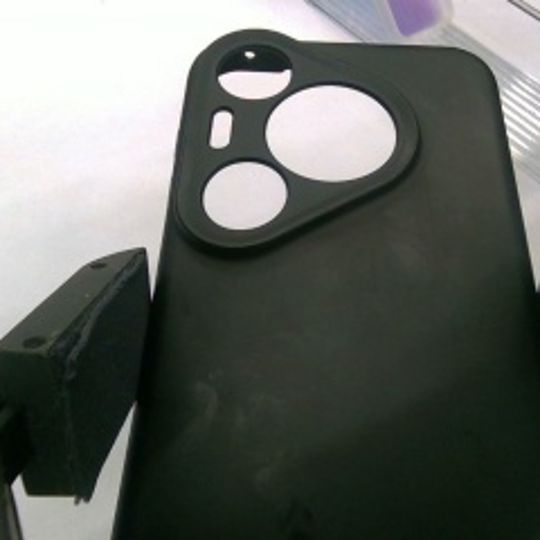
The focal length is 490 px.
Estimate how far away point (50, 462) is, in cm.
6.9
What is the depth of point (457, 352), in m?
0.09
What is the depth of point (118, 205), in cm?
21.3
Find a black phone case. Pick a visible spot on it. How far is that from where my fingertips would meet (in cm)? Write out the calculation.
Where the fingertips would meet: at (337, 298), depth ≈ 11.2 cm
Black phone case: at (349, 415), depth ≈ 8.6 cm
Ahead = object depth - fingertip depth = 8.6 - 11.2 = -2.6 cm
Right of the fingertips ≈ 0.0 cm
Down from the fingertips ≈ 1.9 cm
Total distance = √(ahead² + right² + down²) = √((-2.6)² + 0.0² + 1.9²) = 3.2 cm
